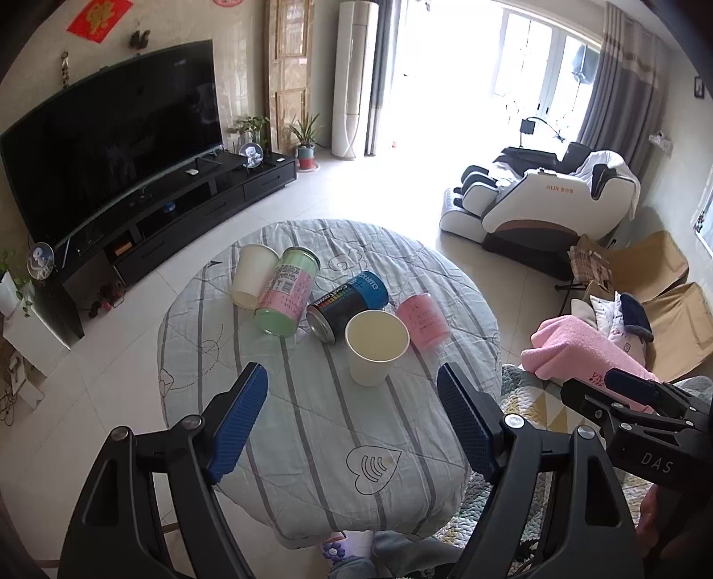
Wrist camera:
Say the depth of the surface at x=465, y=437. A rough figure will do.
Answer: 84 millimeters
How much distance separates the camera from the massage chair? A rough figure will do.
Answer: 1296 millimeters
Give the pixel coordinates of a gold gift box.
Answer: I'd need a view that shows the gold gift box, and this one doesn't.
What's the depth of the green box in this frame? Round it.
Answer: I can't answer that: there isn't a green box in the photo.
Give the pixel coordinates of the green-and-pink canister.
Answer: x=288, y=292
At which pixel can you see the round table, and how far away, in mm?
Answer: x=312, y=428, 309 millimeters
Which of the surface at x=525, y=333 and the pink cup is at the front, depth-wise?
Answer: The pink cup
